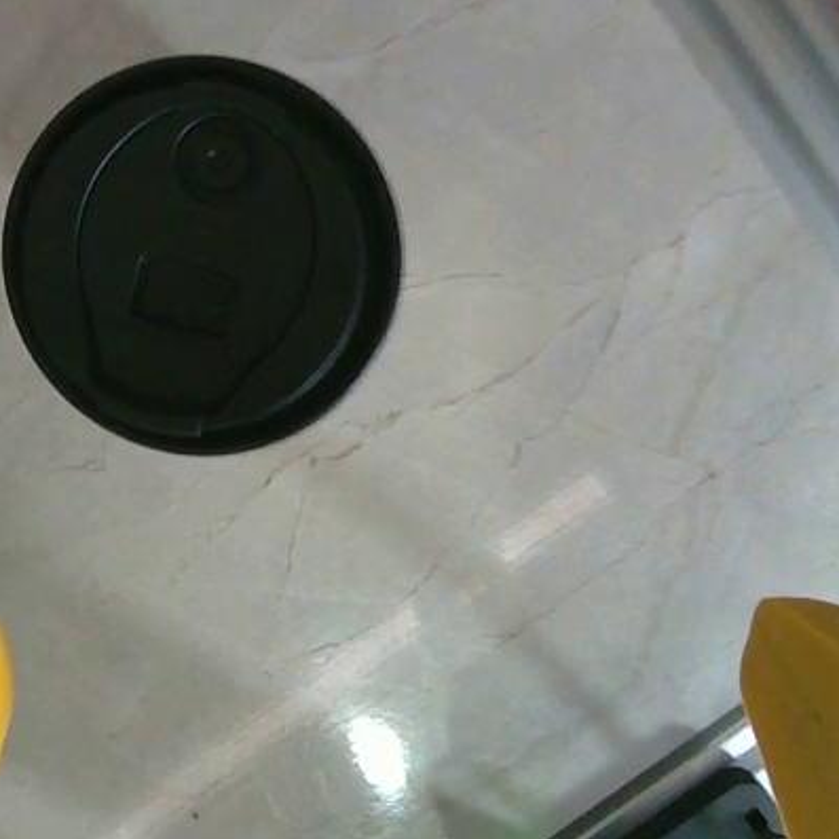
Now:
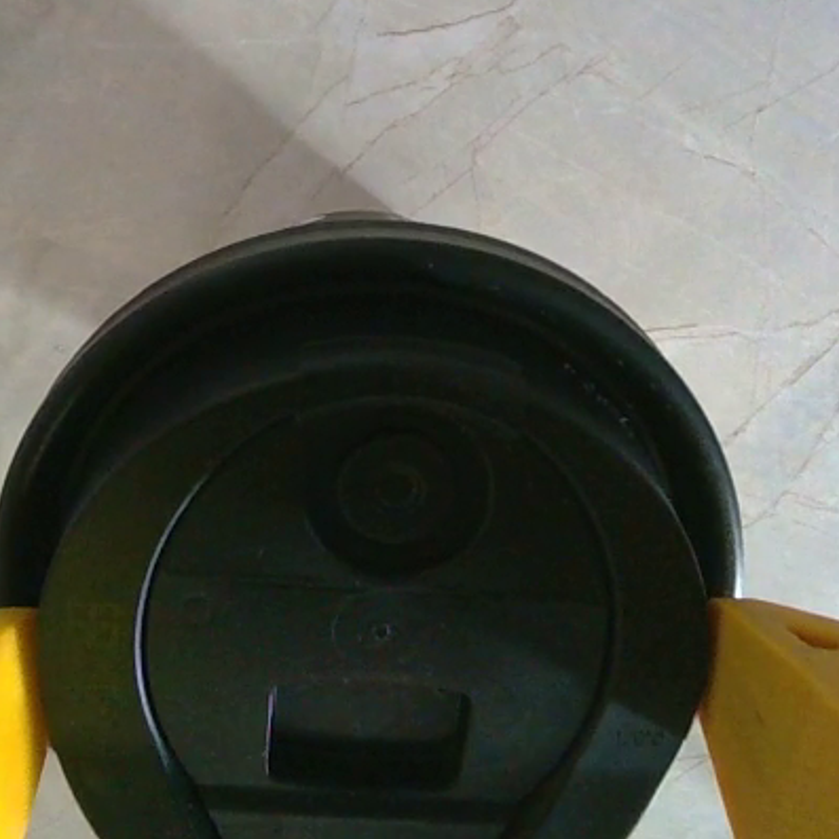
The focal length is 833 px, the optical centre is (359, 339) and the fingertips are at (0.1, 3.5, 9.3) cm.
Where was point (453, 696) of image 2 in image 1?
[229, 282]
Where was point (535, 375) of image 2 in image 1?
[299, 123]
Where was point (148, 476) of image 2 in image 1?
[93, 133]
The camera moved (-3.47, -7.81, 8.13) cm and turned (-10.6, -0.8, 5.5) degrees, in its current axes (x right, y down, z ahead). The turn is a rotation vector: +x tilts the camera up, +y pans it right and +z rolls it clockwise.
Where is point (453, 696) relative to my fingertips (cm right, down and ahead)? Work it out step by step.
In image 1: (229, 282)
Lens distortion: small
With the camera's turn undone = (229, 282) rotated by (10.6, 0.8, -5.5) degrees = (225, 137)
Shift in y = 137 - 696 = -559 px
Pixels from centre = 137 - 339 = -202 px
Depth = (focal length · move down - pixels from centre · move ahead) / shift = (833 · (-7.81) - (-202) · 8.13) / (-559) = (-6505.73 - (-1642.26)) / (-559) = -4863.47 / (-559) = 8.7 cm
Right of the camera = (x - centre x) · depth / focal length = (453 - 359) · 8.7 / 833 = 1.0 cm
Down from the camera = (y - centre y) · depth / focal length = (696 - 339) · 8.7 / 833 = 3.7 cm
From the fingertips = (right, down, depth) - fingertips = (1.0, 3.7, 8.7) - (0.1, 3.5, 9.3) = (0.9, 0.2, -0.6) cm
Between the fingers? yes
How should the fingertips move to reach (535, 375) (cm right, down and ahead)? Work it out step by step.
In image 1: (299, 123)
Lens distortion: small
With the camera's turn undone = (299, 123) rotated by (10.6, 0.8, -5.5) degrees = (277, -44)
Shift in y = -44 - 375 = -419 px
Pixels from centre = -44 - 339 = -383 px
Depth = (focal length · move down - pixels from centre · move ahead) / shift = (833 · (-7.81) - (-383) · 8.13) / (-419) = (-6505.73 - (-3113.79)) / (-419) = -3391.94 / (-419) = 8.1 cm
Right of the camera = (x - centre x) · depth / focal length = (535 - 359) · 8.1 / 833 = 1.7 cm
Down from the camera = (y - centre y) · depth / focal length = (375 - 339) · 8.1 / 833 = 0.4 cm
From the fingertips = (right, down, depth) - fingertips = (1.7, 0.4, 8.1) - (0.1, 3.5, 9.3) = (1.6, -3.1, -1.2) cm
Between the fingers? no
